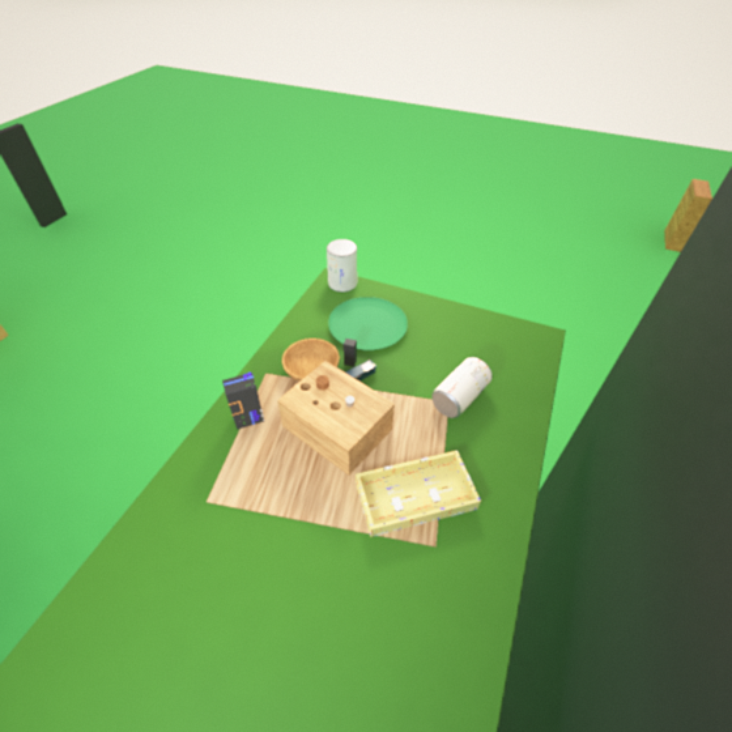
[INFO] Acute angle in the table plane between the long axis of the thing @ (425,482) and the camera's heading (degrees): 74
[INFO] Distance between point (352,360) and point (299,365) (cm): 11.2
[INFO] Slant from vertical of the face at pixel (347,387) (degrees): 90
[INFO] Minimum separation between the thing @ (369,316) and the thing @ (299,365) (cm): 3.9
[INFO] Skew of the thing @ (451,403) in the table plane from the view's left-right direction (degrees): 49
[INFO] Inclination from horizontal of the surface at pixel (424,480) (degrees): 0
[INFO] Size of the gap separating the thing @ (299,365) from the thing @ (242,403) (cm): 8.2
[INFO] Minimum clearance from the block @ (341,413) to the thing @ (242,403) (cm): 3.6
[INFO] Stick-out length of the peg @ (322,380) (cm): 1.5
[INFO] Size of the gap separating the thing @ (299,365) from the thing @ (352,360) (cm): 1.1
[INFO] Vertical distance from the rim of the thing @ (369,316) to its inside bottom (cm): 1.0
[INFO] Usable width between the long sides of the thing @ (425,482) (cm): 8.8
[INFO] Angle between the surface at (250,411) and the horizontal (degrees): 90
